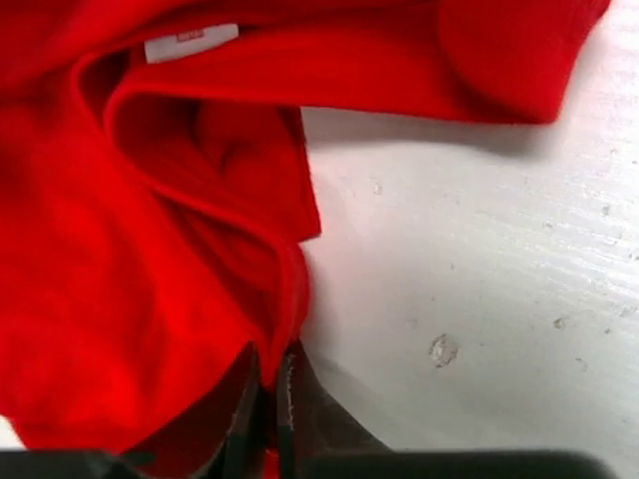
The surface at (348,438) appears at a camera distance of 8.1 centimeters.
The surface at (187,171) and the surface at (191,134) are 1.1 centimeters apart.
Measured from the camera, the surface at (160,420) is 15.1 centimeters away.
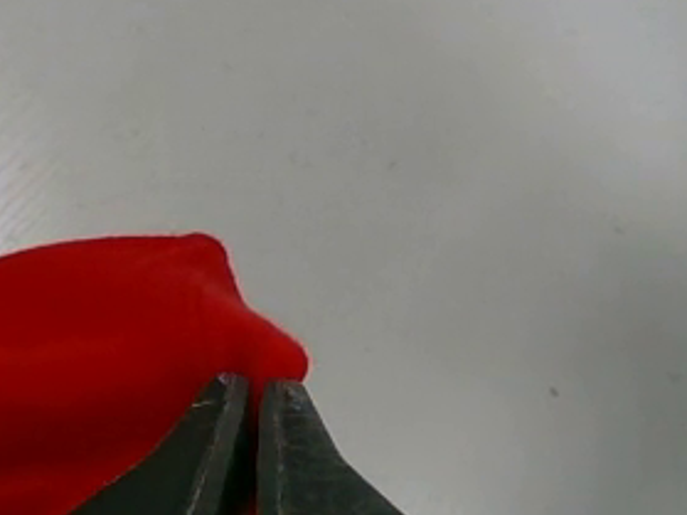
The surface at (264,62) appears at a camera distance of 38.8 centimeters.
The surface at (296,459) and the surface at (412,85) are 32.6 centimeters apart.
Measured from the camera, the surface at (570,363) is 39.0 centimeters away.
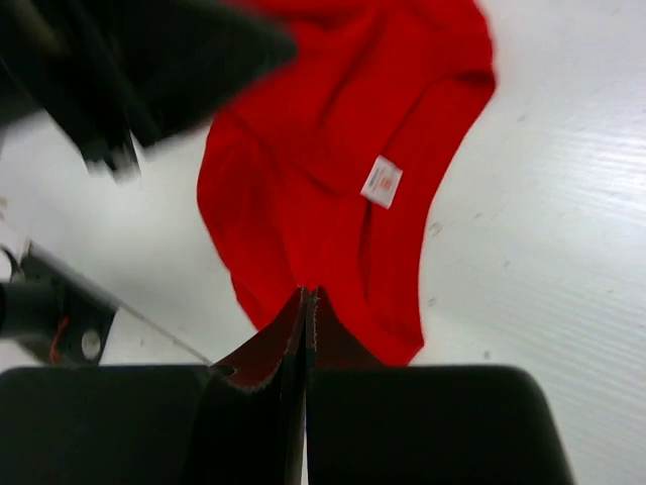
The surface at (150,159) appears at a camera distance of 40.1 centimeters.
The surface at (335,83) and the surface at (209,55) are 12.3 centimeters apart.
Measured from the camera, the surface at (538,102) is 23.4 centimeters away.
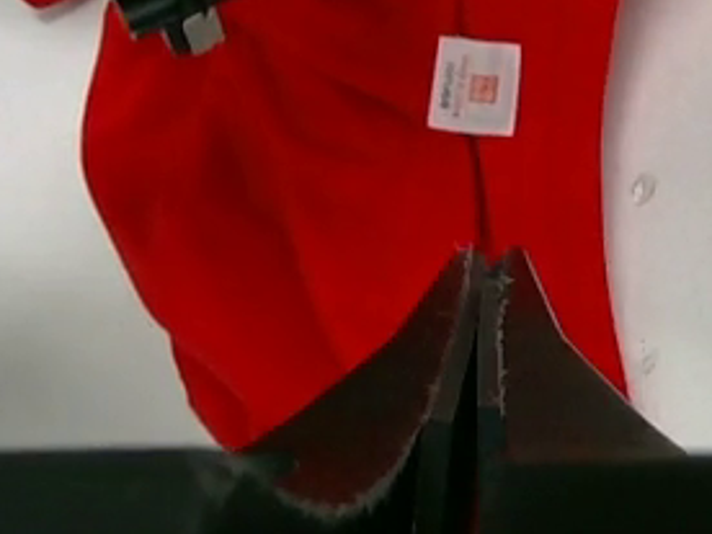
The surface at (248,362) appears at a camera distance of 30.7 centimeters.
The surface at (362,122) and the surface at (248,362) are 7.6 centimeters apart.
Measured from the camera, the surface at (669,408) is 25.8 centimeters away.
